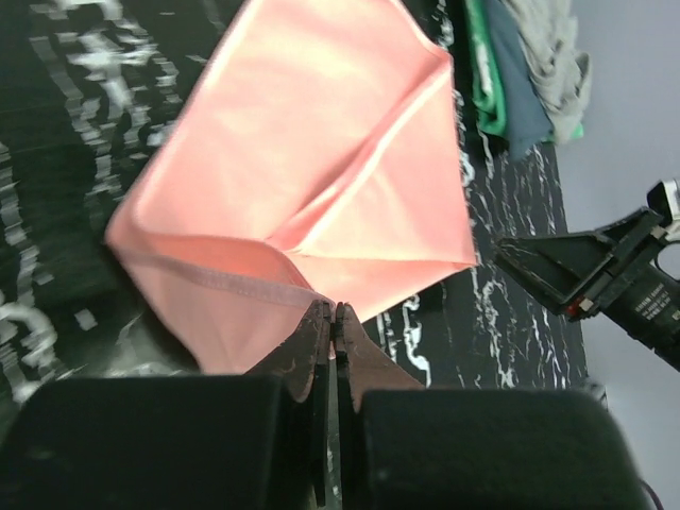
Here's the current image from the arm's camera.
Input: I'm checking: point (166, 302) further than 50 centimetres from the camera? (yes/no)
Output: No
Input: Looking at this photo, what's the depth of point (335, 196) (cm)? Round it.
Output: 31 centimetres
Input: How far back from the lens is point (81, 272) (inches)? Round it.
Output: 8 inches
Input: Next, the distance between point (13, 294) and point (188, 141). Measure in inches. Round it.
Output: 5 inches
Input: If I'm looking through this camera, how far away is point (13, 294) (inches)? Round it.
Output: 8 inches
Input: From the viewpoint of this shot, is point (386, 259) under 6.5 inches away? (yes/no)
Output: No
